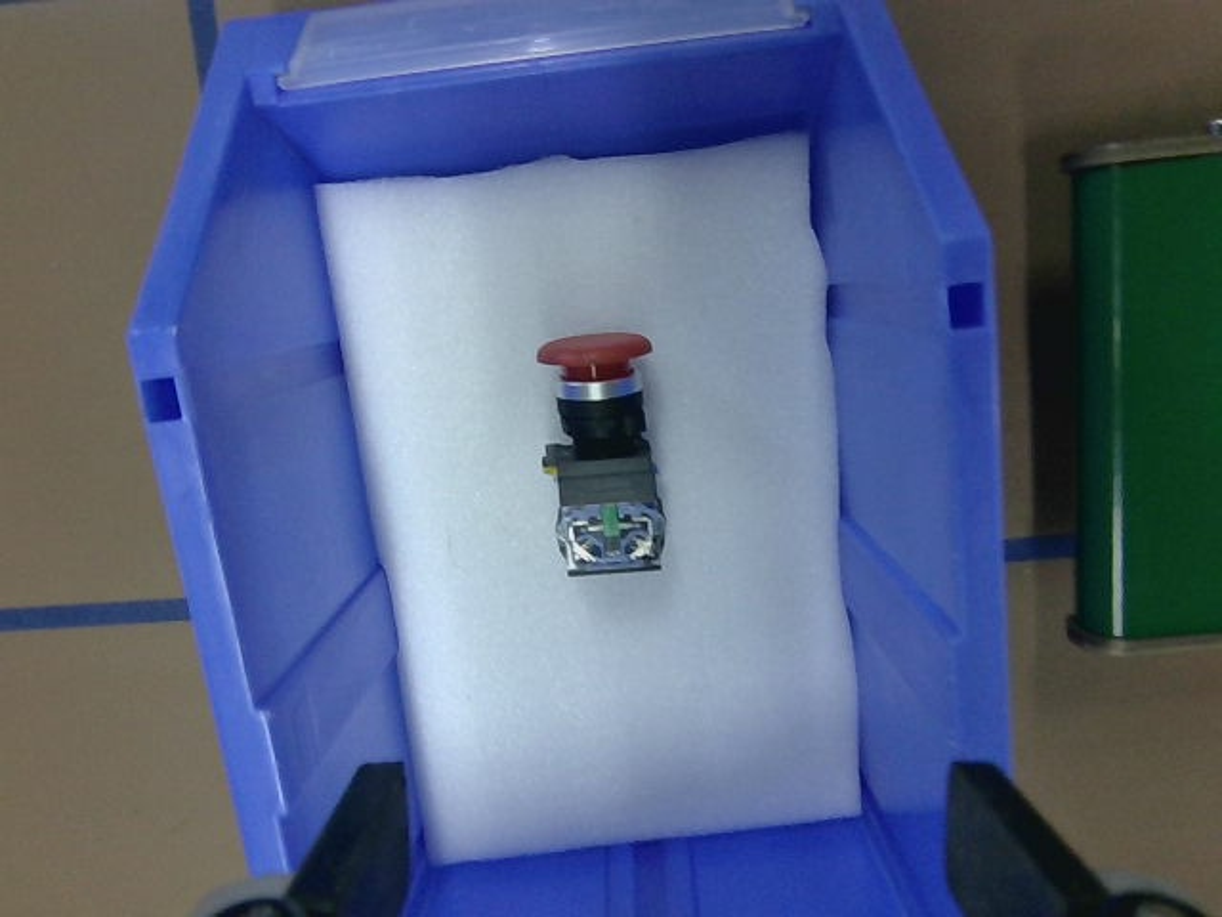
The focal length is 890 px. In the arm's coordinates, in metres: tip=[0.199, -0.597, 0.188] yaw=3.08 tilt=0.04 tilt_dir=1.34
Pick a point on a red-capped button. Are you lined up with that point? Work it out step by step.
Red-capped button: at (602, 465)
Going straight down, the gripper lands at: (658, 569)
Offset right in the image ~ -0.018 m
Offset up in the image ~ 0.036 m
Image right, in the arm's axes = (cos(yaw), sin(yaw)) = (cos(3.08), sin(3.08)) = (-0.998, 0.062)
Image up, in the arm's axes = (-sin(yaw), cos(yaw)) = (-0.062, -0.998)
Move = offset right * image right + offset up * image up = -0.018 * (-0.998, 0.062) + 0.036 * (-0.062, -0.998) = (0.016, -0.037) m
Target = tip + move = (0.199, -0.597) + (0.016, -0.037) = (0.215, -0.634) m
Distance to move = sqrt(0.016**2 + (-0.037)**2) = 0.040 m
Lined up (within 0.02 m)? 0.040 >= 0.02, so no
